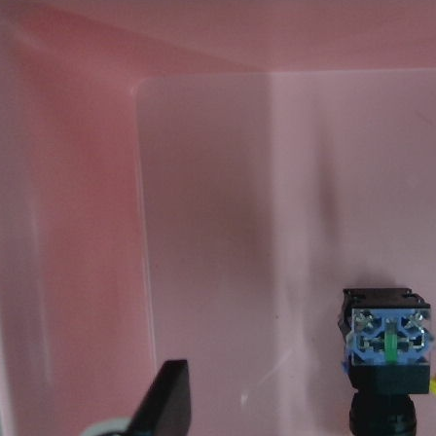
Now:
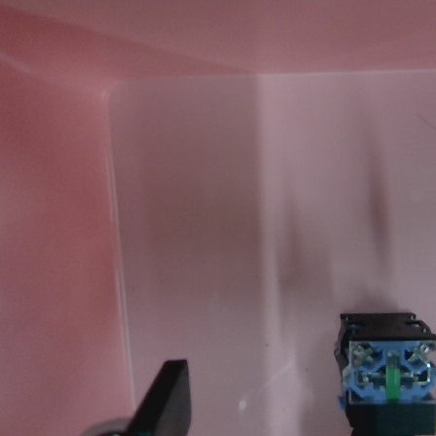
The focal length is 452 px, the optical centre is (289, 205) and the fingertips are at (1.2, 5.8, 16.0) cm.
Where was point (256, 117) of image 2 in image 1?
[268, 111]
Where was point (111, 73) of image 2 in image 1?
[140, 70]
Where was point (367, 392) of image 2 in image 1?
[368, 355]
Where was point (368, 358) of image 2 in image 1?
[368, 325]
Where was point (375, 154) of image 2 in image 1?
[375, 145]
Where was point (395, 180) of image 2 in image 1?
[393, 169]
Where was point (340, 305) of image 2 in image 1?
[343, 281]
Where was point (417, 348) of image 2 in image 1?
[412, 316]
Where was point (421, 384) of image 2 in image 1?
[416, 348]
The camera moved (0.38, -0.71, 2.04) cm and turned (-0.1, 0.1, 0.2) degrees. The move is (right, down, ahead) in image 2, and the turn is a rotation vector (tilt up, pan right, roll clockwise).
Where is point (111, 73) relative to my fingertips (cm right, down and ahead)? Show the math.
In image 1: (140, 70)
Lens distortion: small
Without the rotation = (140, 70) rotated by (0.1, -0.1, -0.2) degrees = (139, 70)
Parallax in x = 139 − 111 = 28 px
Pixels from centre = 139 − 289 = -150 px
Depth = (focal length × move right − pixels from centre × move ahead) / parallax = (452 × 0.38 − (-150) × 2.04) / 28 = (171.76 − (-306)) / 28 = 477.76 / 28 = 17.1 cm
Right of the camera = (x − centre x) × depth / focal length = (111 − 289) × 17.1 / 452 = -6.7 cm
Down from the camera = (y − centre y) × depth / focal length = (73 − 205) × 17.1 / 452 = -5.0 cm
Offset = (right, down, depth) − fingertips = (-6.7, -5.0, 17.1) − (1.2, 5.8, 16.0) = (-7.9, -10.8, 1.1) cm
Would the fingertips close on that exact spot? no
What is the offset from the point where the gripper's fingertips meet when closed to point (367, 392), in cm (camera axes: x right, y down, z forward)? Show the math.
In image 1: (368, 355)
Lens distortion: small
Without the rotation = (368, 355) rotated by (0.1, -0.1, -0.2) degrees = (368, 354)
Parallax in y = 354 − 392 = -38 px
Pixels from centre = 354 − 205 = 149 px
Depth = (focal length × move down − pixels from centre × move ahead) / parallax = (452 × (-0.71) − 149 × 2.04) / (-38) = (-320.92 − 303.96) / (-38) = -624.88 / (-38) = 16.4 cm
Right of the camera = (x − centre x) × depth / focal length = (367 − 289) × 16.4 / 452 = 2.8 cm
Down from the camera = (y − centre y) × depth / focal length = (392 − 205) × 16.4 / 452 = 6.8 cm
Offset = (right, down, depth) − fingertips = (2.8, 6.8, 16.4) − (1.2, 5.8, 16.0) = (1.6, 1.0, 0.4) cm
Would the fingertips close on that exact spot? maybe
